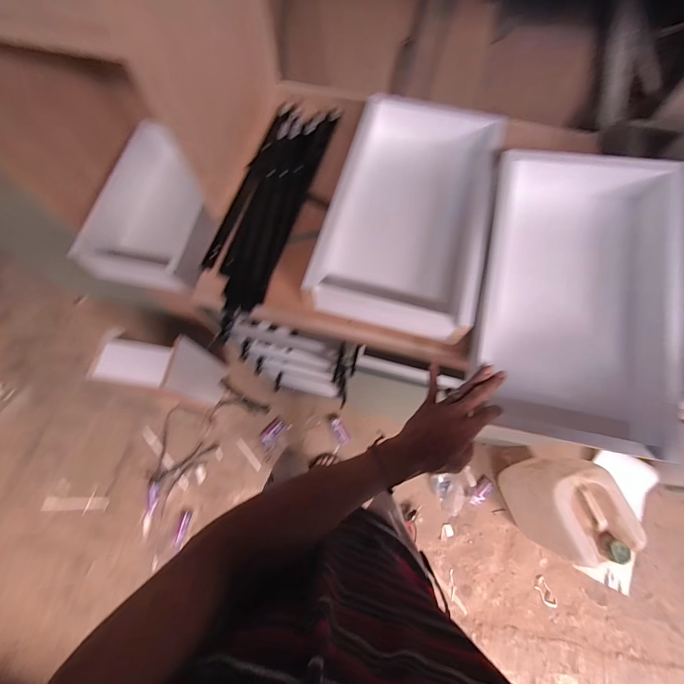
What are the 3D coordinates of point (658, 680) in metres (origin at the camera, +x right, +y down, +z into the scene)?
(1.143, 1.222, 1.205)

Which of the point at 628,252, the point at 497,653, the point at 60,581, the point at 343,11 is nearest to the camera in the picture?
the point at 628,252

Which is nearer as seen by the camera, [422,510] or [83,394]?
[422,510]

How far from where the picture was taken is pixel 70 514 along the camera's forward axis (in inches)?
54.17

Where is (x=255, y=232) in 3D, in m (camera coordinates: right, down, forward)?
(-0.170, -0.213, 0.652)

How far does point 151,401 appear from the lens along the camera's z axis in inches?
59.71

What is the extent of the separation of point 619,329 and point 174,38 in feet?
2.661

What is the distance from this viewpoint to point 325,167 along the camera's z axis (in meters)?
0.719

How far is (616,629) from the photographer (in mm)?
1250

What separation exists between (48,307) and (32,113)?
3.332 ft

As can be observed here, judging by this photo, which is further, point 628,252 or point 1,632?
point 1,632

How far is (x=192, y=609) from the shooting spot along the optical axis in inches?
11.89

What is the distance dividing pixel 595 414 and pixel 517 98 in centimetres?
123.8

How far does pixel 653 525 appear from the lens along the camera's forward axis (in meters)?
1.425

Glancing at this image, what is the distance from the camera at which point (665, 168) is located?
540mm

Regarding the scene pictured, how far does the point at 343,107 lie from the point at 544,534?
1429 millimetres

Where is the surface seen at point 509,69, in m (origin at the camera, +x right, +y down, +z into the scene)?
(0.583, -0.951, 1.163)

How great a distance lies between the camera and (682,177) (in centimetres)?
52.3

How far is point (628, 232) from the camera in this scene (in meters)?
0.581

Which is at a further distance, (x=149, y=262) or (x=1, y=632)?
(x=1, y=632)

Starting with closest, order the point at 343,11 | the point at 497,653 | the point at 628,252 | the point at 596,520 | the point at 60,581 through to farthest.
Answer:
the point at 628,252 → the point at 596,520 → the point at 343,11 → the point at 497,653 → the point at 60,581

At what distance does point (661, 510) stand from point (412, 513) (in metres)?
1.070

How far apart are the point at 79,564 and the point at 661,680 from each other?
7.351 ft
